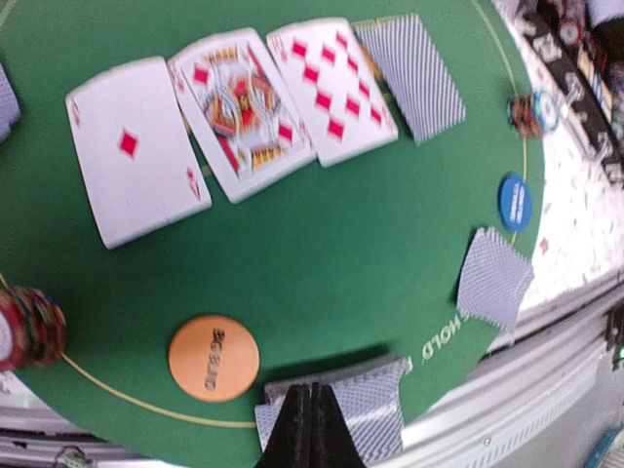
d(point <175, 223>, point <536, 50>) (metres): 0.38
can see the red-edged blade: no
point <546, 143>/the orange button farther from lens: point <546, 143>
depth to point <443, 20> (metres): 0.22
